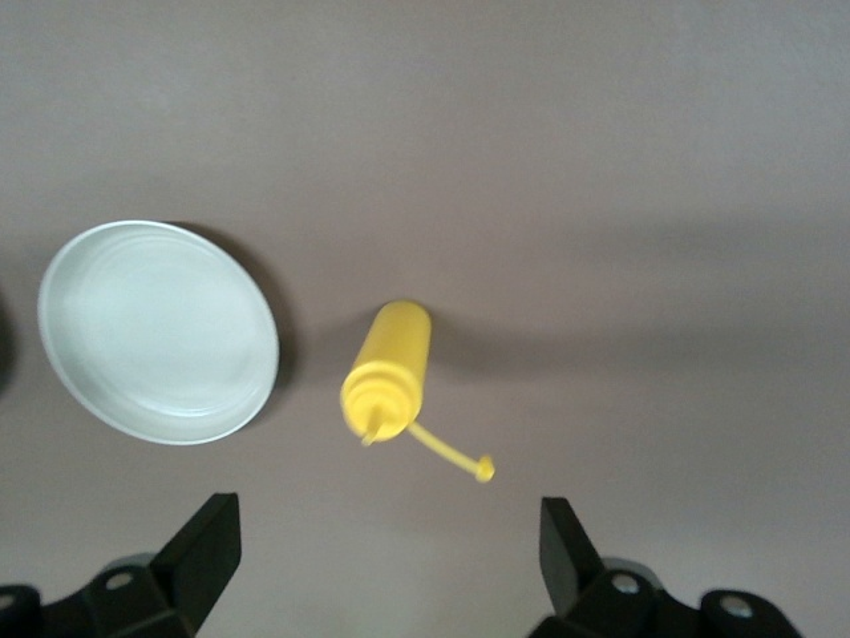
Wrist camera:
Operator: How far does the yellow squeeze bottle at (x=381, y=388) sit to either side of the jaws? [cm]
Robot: For the yellow squeeze bottle at (x=381, y=388): 1.4 centimeters to the left.
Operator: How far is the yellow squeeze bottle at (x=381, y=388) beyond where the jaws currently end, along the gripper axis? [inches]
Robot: 5.2 inches along the approach axis.
